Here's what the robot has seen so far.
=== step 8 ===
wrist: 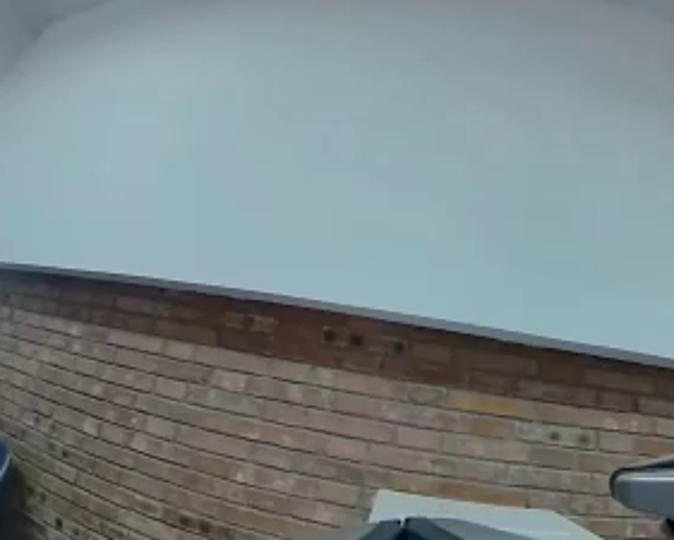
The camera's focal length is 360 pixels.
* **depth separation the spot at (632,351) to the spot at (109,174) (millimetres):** 553
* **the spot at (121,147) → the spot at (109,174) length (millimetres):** 120
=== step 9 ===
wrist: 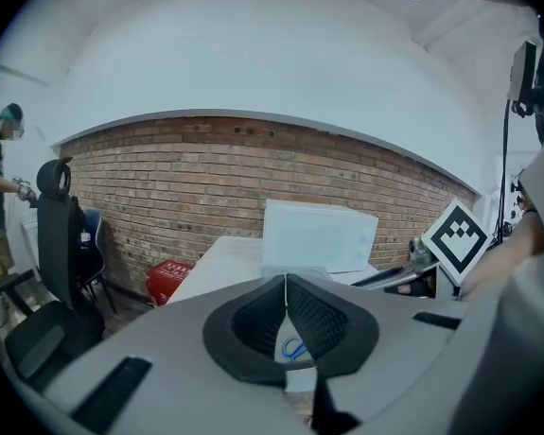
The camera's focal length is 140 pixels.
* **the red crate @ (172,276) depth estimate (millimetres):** 712
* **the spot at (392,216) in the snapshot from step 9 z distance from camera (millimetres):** 876
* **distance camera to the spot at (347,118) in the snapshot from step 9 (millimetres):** 595
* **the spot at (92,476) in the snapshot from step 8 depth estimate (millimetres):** 950
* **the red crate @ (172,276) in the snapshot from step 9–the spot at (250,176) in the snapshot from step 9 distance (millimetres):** 731
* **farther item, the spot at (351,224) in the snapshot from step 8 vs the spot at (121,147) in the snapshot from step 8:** spot at (121,147) in the snapshot from step 8
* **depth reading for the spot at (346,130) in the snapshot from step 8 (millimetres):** 1121
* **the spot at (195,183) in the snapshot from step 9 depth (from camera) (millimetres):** 778
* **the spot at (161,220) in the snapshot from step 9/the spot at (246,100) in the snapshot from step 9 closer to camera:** spot at (246,100) in the snapshot from step 9
